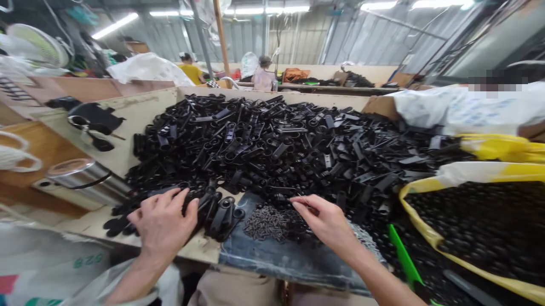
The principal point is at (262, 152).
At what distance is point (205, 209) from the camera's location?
0.338 metres

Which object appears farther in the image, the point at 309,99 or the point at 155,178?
the point at 309,99

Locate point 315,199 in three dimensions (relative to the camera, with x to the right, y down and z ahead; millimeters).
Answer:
(112, 131, 282)

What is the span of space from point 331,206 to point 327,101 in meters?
0.485

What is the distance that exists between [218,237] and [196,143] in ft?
1.163

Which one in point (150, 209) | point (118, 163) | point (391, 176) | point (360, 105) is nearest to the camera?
point (150, 209)

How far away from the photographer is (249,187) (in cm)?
42.4

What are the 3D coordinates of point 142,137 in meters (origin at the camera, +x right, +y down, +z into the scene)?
(-0.392, -0.063, 0.440)

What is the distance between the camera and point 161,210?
0.819ft

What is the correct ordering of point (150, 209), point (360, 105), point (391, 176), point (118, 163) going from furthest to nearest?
point (360, 105), point (118, 163), point (391, 176), point (150, 209)

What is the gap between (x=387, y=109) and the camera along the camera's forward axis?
495 millimetres

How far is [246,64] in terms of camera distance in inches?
90.83

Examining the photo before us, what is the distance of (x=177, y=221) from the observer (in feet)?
0.796

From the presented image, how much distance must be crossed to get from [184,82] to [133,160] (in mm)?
553

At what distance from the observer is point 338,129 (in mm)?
444

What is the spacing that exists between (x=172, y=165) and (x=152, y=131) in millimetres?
167

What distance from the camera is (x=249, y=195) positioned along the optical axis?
16.32 inches

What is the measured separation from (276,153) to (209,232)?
11.55 inches

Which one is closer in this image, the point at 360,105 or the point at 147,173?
the point at 147,173

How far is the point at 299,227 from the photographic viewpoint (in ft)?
1.081

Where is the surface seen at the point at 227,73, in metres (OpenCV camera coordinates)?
(-0.237, -0.715, 0.917)

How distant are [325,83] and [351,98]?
233.8cm

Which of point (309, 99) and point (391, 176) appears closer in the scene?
point (391, 176)
